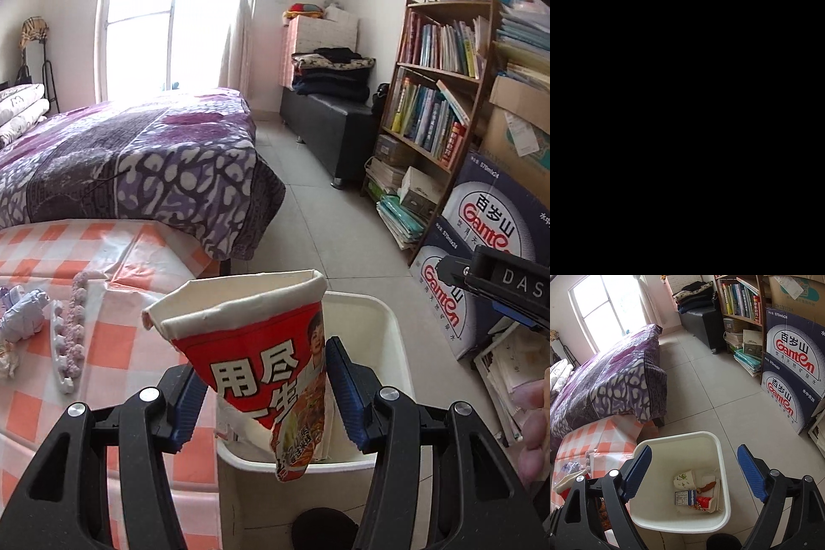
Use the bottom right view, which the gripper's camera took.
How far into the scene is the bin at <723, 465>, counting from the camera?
23.9 cm
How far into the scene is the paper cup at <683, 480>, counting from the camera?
44.7 cm
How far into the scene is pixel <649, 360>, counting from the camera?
56.8 cm
